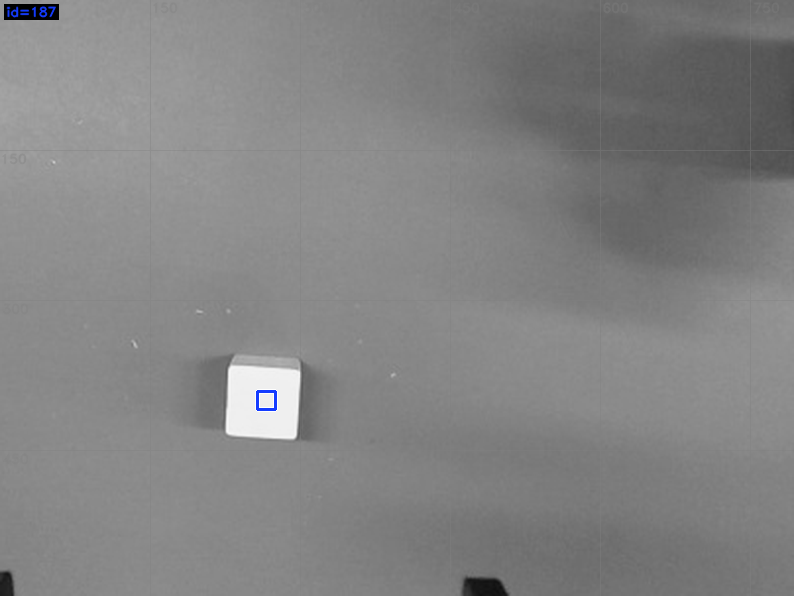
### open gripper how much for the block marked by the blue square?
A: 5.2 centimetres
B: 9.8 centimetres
A

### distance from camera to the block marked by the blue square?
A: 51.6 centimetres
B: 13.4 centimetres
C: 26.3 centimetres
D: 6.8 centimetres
A

